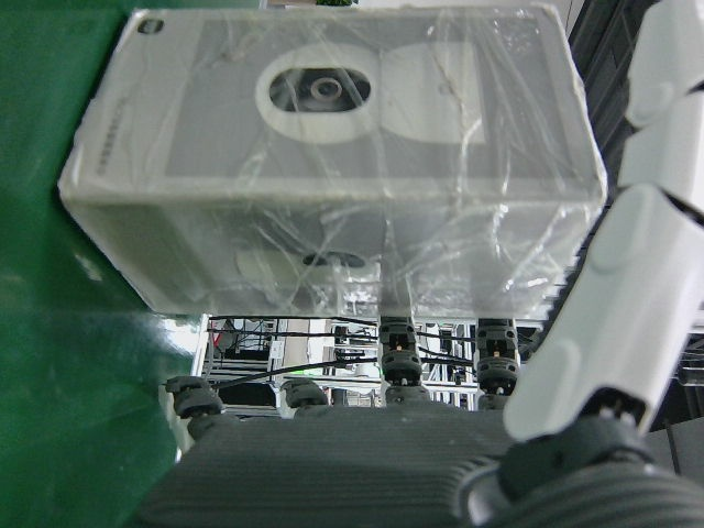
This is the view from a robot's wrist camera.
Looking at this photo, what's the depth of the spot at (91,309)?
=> The camera is 5.8 inches from the spot at (91,309).
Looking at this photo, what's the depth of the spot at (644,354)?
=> The camera is 3.5 inches from the spot at (644,354).
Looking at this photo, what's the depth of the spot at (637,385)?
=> The camera is 3.5 inches from the spot at (637,385).
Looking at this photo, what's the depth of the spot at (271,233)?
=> The camera is 5.5 inches from the spot at (271,233).
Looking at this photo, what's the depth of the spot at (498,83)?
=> The camera is 5.8 inches from the spot at (498,83).
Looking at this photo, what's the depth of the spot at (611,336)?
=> The camera is 3.6 inches from the spot at (611,336).
